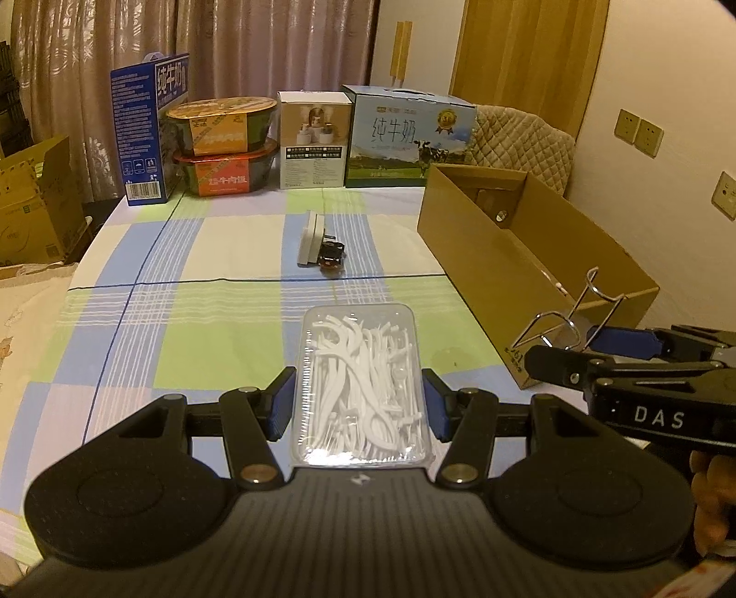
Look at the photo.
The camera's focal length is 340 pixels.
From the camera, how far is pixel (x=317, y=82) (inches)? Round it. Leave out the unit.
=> 53
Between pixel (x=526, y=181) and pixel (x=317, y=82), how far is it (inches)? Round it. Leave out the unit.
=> 46
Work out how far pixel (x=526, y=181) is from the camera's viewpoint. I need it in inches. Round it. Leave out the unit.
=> 22
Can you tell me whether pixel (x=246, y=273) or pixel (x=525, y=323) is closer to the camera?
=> pixel (x=525, y=323)
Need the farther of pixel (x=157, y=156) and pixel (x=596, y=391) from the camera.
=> pixel (x=157, y=156)
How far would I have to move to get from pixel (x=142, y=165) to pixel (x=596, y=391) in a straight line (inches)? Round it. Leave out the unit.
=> 28
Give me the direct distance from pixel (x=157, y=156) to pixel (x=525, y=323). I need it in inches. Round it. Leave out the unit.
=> 25
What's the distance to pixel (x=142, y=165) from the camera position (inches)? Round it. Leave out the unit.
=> 20
